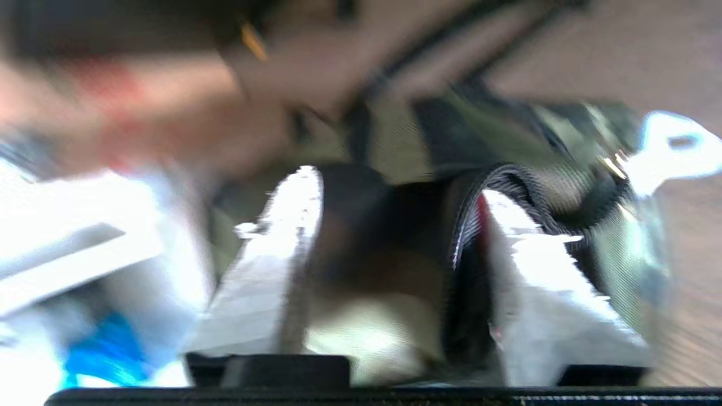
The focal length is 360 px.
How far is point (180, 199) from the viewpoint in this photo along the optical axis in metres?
0.803

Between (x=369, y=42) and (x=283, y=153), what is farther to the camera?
(x=283, y=153)

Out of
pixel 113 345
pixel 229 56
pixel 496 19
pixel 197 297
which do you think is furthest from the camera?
pixel 113 345

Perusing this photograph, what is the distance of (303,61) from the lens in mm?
446

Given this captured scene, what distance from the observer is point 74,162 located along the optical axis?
0.562m

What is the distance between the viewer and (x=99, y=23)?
34.8 centimetres

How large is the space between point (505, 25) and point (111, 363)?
146.6 centimetres

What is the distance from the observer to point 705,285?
26.2 cm

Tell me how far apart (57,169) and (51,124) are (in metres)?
0.211

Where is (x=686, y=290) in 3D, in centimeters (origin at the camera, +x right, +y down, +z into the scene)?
(24.3, 6.2, 27.0)

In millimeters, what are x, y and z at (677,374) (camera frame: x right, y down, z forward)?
(252, 134, 290)

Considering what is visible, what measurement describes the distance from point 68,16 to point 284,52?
0.216 m

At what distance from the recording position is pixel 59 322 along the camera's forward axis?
120.8 cm

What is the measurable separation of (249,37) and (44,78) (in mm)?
229

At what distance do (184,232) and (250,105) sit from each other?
44.2 centimetres

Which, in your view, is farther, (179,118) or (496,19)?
(179,118)

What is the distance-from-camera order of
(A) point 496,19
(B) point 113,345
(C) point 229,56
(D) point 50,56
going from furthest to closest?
(B) point 113,345 → (C) point 229,56 → (D) point 50,56 → (A) point 496,19

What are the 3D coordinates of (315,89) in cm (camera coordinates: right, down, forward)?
(-5.9, -14.6, 45.1)

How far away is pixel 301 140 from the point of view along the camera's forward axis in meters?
0.500

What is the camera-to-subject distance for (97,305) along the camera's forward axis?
1.280 m

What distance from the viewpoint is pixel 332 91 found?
43.5 cm

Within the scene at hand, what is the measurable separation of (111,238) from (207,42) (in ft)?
1.407

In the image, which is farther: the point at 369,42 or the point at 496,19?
the point at 369,42
